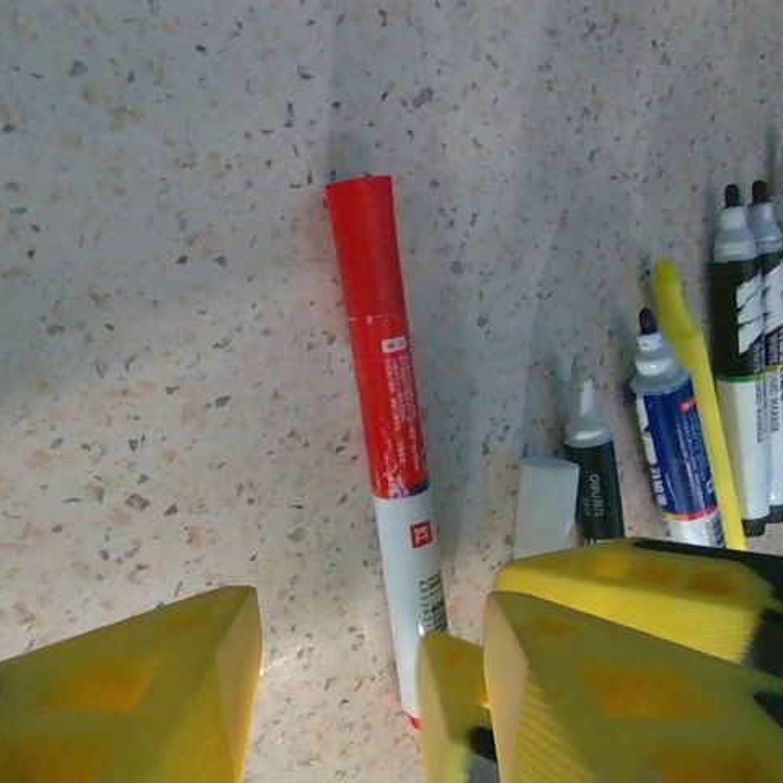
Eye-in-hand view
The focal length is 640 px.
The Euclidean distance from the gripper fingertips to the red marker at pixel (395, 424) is 6.5 cm.
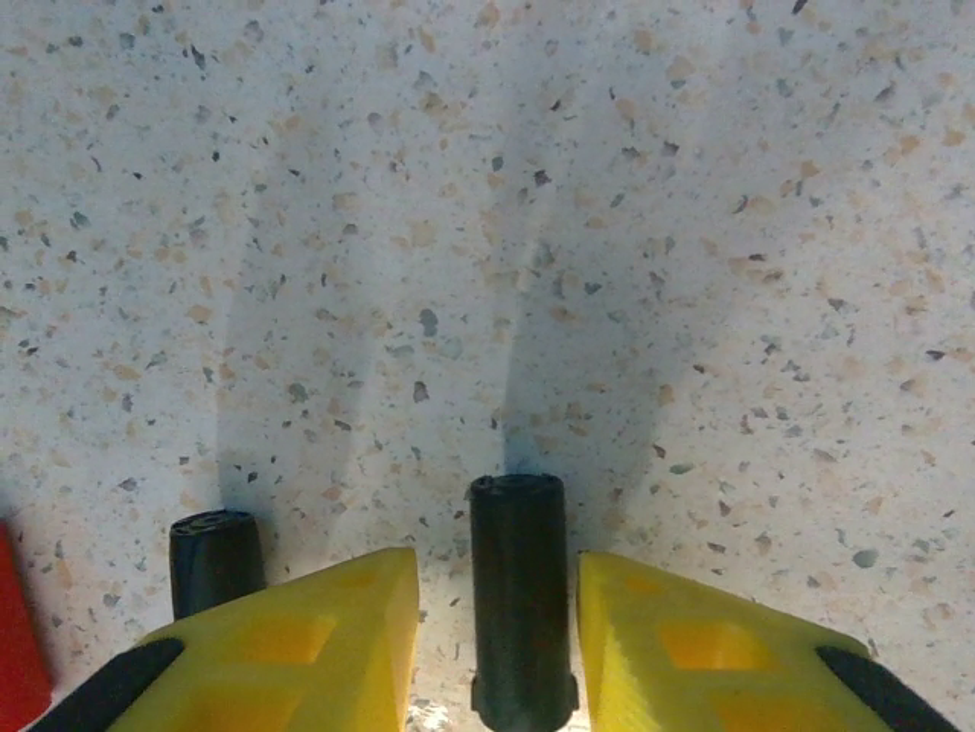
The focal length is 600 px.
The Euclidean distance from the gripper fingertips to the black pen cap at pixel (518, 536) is 1.0 cm.
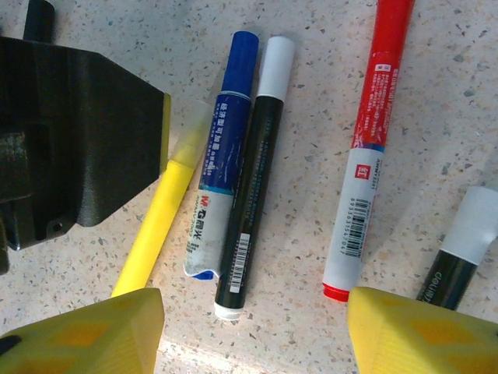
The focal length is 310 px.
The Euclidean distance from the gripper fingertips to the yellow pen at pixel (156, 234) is 9.3 cm.
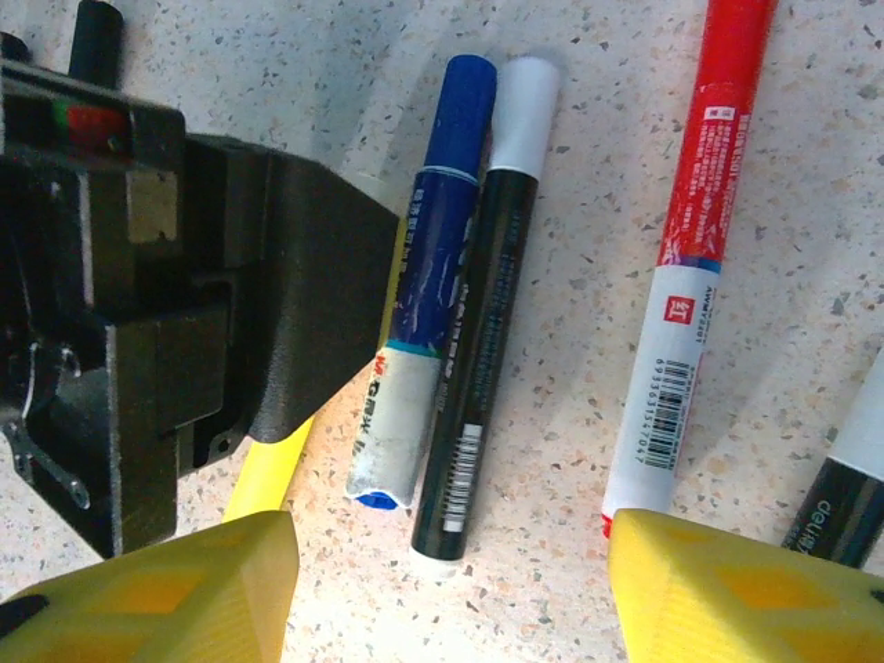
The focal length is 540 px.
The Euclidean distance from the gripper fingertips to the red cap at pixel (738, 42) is 13.1 cm.
